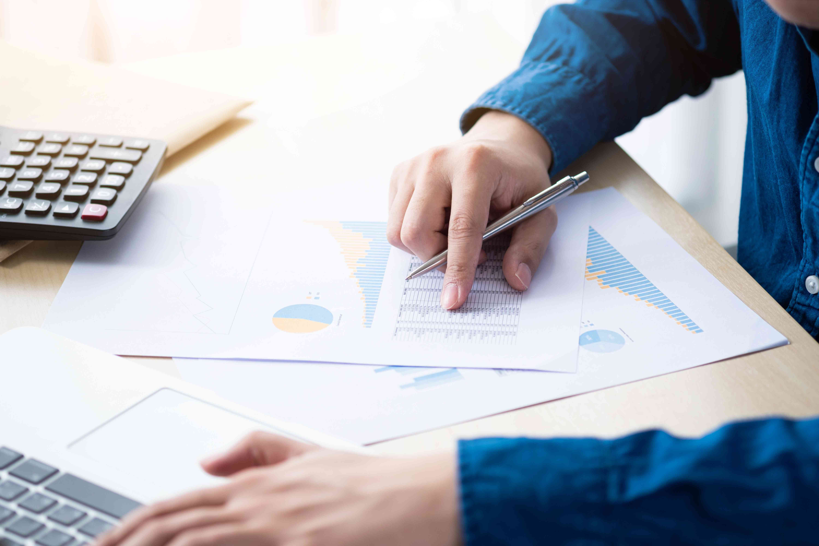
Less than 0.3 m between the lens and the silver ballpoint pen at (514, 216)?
no

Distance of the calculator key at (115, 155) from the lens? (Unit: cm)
Roughly 68.6 cm.

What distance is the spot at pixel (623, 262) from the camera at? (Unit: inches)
That's 23.9 in.

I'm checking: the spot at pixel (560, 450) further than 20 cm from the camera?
yes

